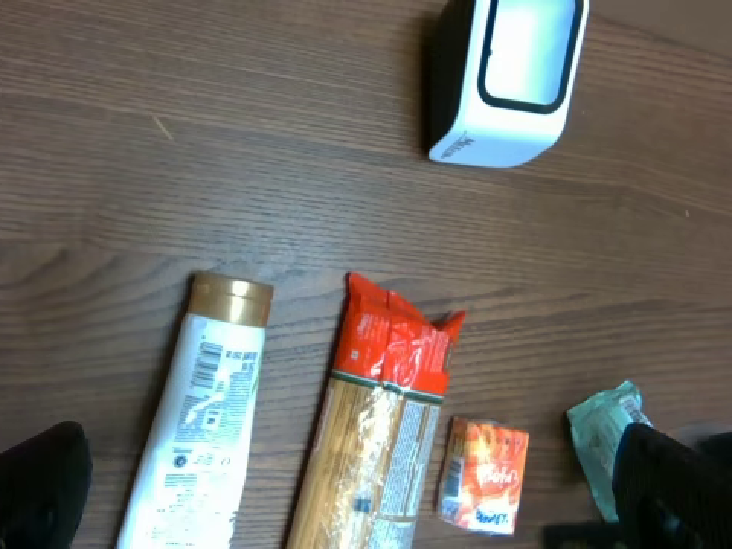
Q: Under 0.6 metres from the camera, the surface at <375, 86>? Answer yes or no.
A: yes
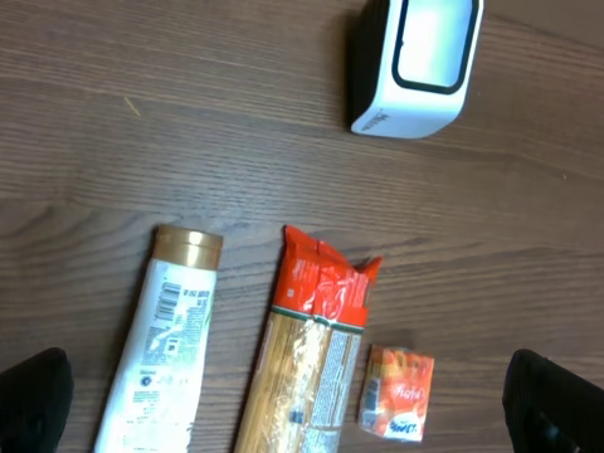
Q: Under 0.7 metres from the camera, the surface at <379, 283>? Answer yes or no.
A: yes
